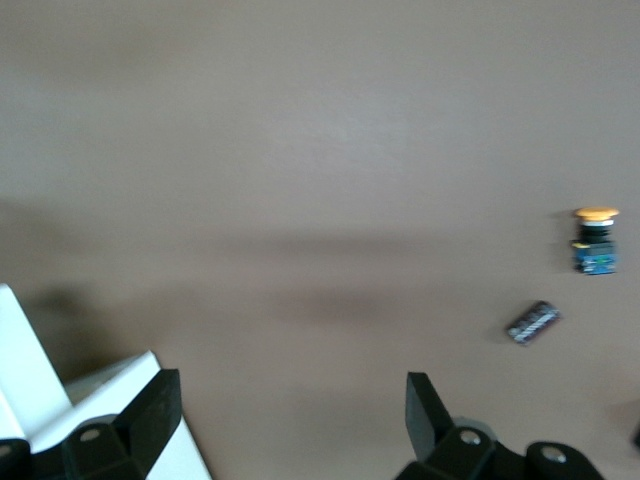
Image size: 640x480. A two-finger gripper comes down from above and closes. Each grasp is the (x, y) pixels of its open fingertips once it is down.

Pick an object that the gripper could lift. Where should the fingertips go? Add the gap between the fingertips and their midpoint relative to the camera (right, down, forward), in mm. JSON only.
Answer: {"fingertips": [[504, 339], [558, 305]], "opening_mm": 81, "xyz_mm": [274, 107, 506]}

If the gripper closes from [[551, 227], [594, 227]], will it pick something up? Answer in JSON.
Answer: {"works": false, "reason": "finger_hits_object"}

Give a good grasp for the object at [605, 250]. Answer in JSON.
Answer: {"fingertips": [[566, 243], [611, 239]]}

